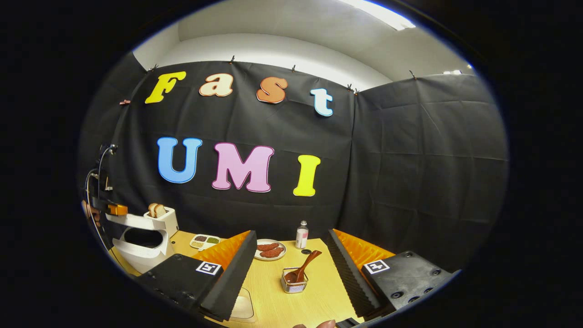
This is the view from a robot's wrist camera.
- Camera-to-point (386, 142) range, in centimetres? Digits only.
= 87.6
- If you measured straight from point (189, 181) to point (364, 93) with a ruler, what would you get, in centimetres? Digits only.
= 160.4
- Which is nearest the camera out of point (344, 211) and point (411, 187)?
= point (411, 187)
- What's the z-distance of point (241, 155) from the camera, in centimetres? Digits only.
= 81.4
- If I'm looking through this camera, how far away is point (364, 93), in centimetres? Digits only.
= 107.9
